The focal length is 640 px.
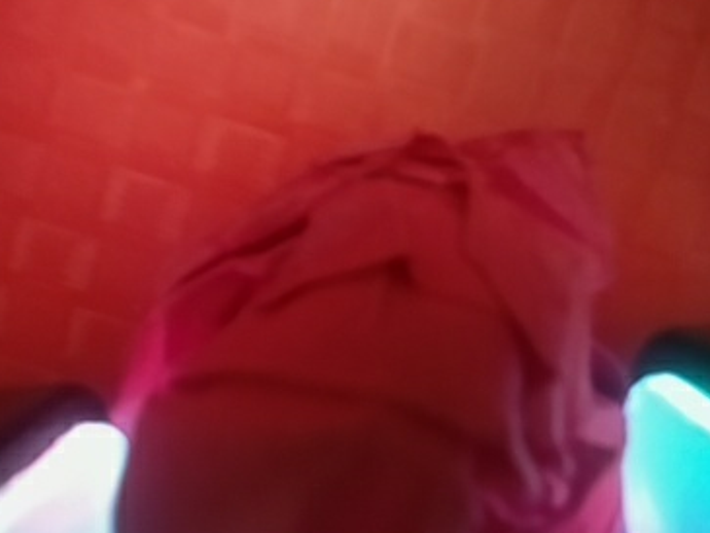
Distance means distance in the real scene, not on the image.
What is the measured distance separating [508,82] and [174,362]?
45 mm

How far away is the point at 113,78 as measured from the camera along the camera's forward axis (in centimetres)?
6.4

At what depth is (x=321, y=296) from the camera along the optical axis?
0.210 feet

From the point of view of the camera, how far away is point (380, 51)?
0.065m

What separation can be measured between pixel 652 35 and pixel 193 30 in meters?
0.049

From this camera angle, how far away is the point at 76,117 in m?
0.065

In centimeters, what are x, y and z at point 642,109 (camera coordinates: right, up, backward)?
(3.2, 1.7, -6.8)

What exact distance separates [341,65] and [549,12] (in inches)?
0.90

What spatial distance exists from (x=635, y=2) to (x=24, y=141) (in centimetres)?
6.6

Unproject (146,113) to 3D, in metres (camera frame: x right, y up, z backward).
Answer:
(-0.022, 0.016, -0.065)

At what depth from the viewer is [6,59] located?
6.3cm

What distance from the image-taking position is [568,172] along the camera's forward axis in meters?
0.068

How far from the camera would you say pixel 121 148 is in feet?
0.217

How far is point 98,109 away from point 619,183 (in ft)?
0.186

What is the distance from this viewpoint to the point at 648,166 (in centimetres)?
6.9

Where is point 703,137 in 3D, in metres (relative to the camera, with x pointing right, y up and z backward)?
(0.039, 0.014, -0.069)

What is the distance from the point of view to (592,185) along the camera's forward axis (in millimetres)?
69
